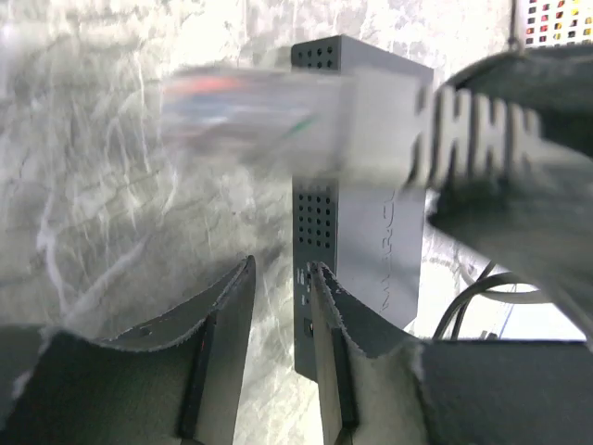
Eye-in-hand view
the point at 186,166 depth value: 4.9 in
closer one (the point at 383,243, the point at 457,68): the point at 383,243
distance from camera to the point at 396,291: 8.4 in
